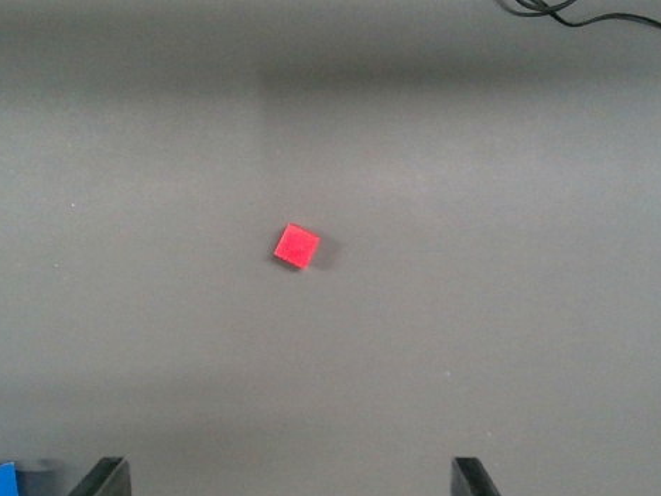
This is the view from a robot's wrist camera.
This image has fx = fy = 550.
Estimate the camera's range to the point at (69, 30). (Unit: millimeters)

Approximately 588mm.

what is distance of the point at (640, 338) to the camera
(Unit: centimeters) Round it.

61cm or so.

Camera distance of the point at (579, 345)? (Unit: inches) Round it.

About 24in.

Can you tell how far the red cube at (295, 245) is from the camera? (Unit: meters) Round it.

Estimated at 0.59m.

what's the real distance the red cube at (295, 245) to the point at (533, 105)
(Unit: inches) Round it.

~12in

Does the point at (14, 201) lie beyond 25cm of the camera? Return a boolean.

true

